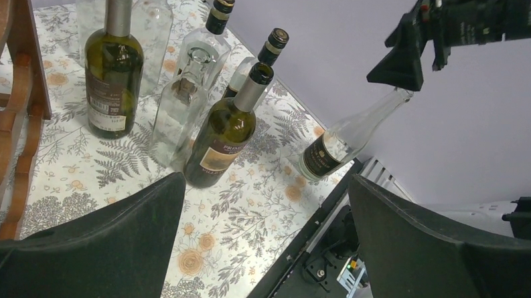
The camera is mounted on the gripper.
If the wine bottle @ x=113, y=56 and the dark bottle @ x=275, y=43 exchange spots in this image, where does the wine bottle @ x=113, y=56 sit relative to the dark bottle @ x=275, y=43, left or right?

right

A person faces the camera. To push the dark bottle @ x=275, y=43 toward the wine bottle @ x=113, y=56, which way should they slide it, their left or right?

right

